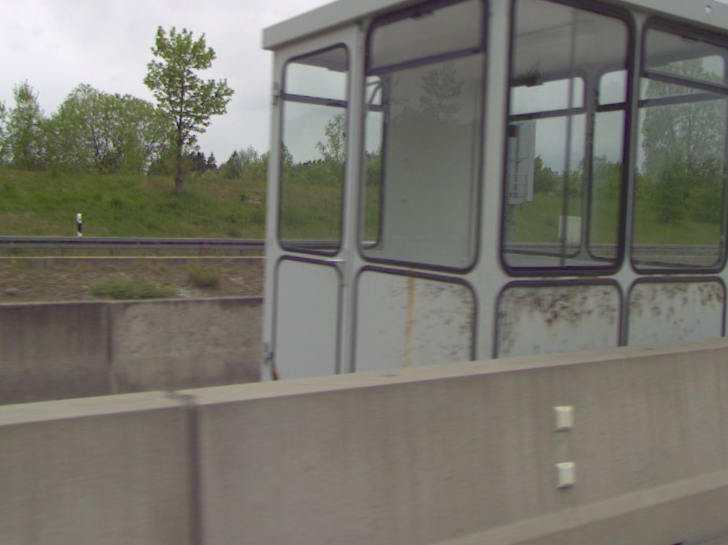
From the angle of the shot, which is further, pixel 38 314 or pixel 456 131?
pixel 456 131

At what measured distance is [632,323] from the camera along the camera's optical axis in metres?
4.56

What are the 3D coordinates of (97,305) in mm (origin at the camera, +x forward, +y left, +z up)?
(5907, 2198, -269)

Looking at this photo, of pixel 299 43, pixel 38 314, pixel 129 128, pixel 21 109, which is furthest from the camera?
pixel 129 128

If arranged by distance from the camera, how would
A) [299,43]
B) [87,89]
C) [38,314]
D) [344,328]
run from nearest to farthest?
[344,328], [299,43], [38,314], [87,89]

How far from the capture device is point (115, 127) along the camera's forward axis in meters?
39.0

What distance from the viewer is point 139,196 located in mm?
29051

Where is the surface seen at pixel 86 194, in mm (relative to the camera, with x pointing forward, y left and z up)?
(27637, 10799, 2908)

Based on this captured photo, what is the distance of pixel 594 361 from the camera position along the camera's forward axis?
3666 mm

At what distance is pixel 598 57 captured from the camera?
5.75 m

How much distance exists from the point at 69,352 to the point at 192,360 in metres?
1.08

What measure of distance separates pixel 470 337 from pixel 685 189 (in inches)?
2209

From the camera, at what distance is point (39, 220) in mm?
24071

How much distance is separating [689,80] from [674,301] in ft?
4.22

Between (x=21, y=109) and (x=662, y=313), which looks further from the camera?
(x=21, y=109)

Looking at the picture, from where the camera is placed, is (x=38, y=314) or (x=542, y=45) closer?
(x=542, y=45)

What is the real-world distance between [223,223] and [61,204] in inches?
243

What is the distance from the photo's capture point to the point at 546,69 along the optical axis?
6090 millimetres

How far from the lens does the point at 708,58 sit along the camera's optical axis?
5083 mm

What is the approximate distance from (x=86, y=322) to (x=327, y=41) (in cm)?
294

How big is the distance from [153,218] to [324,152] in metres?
30.8

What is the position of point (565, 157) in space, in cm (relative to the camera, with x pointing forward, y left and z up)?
(406, -105, 59)

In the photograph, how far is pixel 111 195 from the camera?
2839 centimetres
